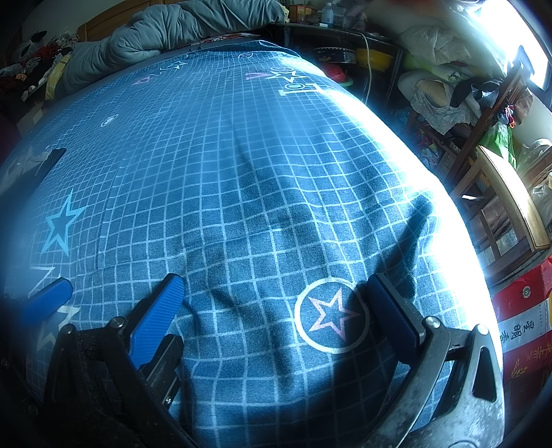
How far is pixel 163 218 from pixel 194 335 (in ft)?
0.270

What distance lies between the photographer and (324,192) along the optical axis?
0.482 ft

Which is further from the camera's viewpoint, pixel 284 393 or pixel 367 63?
pixel 367 63

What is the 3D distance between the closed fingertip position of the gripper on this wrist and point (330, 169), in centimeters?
9.3

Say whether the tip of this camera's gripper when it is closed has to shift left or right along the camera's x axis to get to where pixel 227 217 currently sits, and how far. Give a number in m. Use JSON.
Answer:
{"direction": "left", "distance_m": 0.030}

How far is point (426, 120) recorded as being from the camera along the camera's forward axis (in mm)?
614

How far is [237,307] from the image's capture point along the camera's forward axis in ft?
0.334

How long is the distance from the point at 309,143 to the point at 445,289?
0.515ft

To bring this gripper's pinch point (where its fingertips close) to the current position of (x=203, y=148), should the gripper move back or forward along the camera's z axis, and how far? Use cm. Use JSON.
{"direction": "forward", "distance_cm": 5.1}

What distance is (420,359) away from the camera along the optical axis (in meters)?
0.048

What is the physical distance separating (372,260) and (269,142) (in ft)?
0.414

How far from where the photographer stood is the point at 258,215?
0.134 meters

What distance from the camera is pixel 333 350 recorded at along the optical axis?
0.089 meters

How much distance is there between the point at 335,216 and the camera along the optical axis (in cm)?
13.5

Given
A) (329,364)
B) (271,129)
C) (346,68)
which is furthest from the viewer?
(346,68)

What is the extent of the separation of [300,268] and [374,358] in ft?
0.213

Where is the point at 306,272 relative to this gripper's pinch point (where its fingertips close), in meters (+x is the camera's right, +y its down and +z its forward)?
(0.017, -0.008, -0.018)

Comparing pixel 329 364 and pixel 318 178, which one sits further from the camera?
pixel 318 178

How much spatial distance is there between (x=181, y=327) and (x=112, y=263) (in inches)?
2.69

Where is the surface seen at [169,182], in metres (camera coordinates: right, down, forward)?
(-0.083, -0.030, 0.156)

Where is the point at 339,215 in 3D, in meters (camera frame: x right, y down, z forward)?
(0.043, -0.003, 0.136)

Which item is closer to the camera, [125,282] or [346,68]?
[125,282]

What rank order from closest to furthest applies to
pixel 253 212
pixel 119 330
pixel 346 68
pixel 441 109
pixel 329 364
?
pixel 119 330 < pixel 329 364 < pixel 253 212 < pixel 441 109 < pixel 346 68

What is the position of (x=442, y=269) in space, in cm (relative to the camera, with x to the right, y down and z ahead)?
(10.6, 3.1, 10.1)

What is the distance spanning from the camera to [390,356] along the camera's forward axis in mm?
82

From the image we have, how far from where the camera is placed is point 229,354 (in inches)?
3.52

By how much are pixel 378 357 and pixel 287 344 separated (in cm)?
4.9
